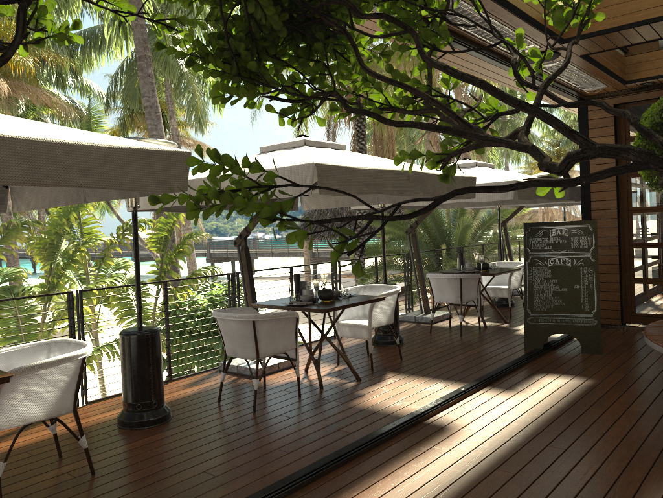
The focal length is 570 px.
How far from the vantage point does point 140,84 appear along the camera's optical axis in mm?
12477

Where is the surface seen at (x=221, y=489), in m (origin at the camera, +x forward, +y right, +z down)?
(3.21, -0.62, 1.41)

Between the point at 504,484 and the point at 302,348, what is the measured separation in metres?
3.98

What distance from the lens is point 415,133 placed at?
47.5 meters

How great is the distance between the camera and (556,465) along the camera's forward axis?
3333 mm

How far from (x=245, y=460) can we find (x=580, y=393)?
2790 millimetres

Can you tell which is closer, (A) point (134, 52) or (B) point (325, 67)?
(B) point (325, 67)

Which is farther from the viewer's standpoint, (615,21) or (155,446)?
(615,21)

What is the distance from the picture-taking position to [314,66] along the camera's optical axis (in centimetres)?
110

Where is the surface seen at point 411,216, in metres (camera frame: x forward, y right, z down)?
(0.73, 0.10, -0.03)

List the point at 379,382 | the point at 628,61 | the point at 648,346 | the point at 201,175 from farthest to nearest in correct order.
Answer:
the point at 628,61, the point at 648,346, the point at 379,382, the point at 201,175

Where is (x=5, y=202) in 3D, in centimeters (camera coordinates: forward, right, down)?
(456, -259, -28)

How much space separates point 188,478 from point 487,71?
472 centimetres

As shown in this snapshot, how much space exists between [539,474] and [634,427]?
1101 millimetres

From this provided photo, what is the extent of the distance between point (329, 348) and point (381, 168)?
3.06 metres

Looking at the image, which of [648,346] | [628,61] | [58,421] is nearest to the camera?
[58,421]

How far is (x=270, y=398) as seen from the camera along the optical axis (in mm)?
4907

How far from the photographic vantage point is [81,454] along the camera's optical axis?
3.81m

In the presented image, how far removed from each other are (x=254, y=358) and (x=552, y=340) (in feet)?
12.3

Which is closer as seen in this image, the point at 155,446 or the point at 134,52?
the point at 155,446

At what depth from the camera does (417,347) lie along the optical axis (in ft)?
21.8

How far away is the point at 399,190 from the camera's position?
458 cm

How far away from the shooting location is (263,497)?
9.97ft
